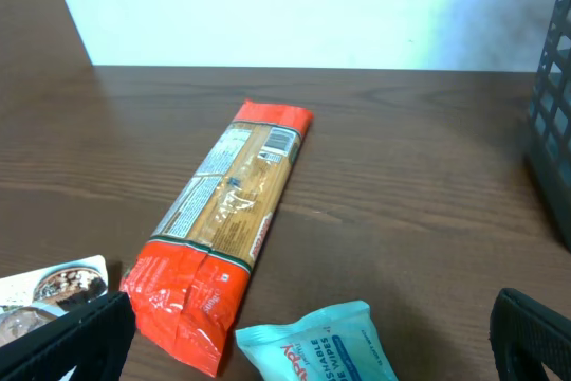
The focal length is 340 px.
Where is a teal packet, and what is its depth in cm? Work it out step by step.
Location: (325, 348)
Edge pixels: (252, 362), (378, 339)
Size in pixels = √((378 - 252)² + (362 - 339)²) = 128 px
Actual size ≈ 7.1 cm
Distance from the camera = focal length · actual size / size in pixels = 340 · 7.1 / 128 = 18.9 cm
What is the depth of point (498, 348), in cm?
8.2
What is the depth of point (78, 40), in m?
0.632
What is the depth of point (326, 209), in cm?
31.6
